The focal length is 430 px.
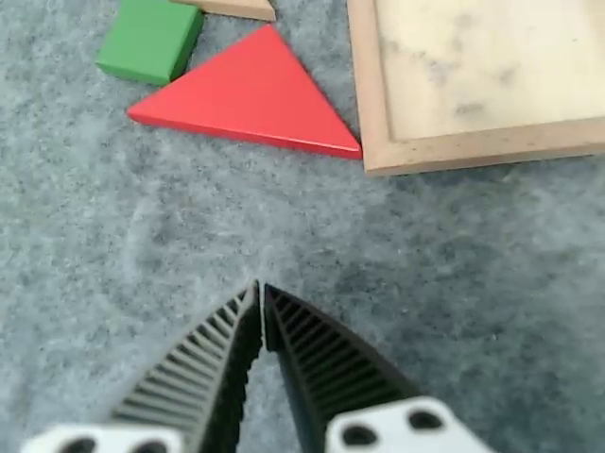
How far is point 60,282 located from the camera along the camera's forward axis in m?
0.160

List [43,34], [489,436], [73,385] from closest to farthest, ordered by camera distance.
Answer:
1. [489,436]
2. [73,385]
3. [43,34]

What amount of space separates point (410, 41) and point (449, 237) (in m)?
0.075

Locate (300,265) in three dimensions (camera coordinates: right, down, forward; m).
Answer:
(0.000, 0.013, 0.149)

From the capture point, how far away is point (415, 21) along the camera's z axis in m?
0.161

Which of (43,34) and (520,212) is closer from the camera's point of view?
(520,212)

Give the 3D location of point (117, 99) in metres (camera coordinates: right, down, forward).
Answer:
(-0.074, -0.052, 0.172)

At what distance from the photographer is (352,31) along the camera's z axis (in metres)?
0.162

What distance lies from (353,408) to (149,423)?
0.123ft

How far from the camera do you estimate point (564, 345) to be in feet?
0.435

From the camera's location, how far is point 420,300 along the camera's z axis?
14.1 centimetres

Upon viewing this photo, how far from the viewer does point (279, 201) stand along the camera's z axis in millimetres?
155

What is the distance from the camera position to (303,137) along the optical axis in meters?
0.154

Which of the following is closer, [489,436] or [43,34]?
[489,436]

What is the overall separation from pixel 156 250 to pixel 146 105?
0.188ft

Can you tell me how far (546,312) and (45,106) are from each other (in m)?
0.202

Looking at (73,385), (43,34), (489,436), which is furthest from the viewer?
(43,34)

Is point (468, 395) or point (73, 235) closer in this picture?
point (468, 395)

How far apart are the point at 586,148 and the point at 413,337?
8.4cm

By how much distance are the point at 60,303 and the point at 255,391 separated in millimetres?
80

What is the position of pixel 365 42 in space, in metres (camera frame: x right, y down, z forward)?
(0.024, -0.070, 0.160)

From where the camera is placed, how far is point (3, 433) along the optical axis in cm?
15.2

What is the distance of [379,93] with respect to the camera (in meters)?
0.154
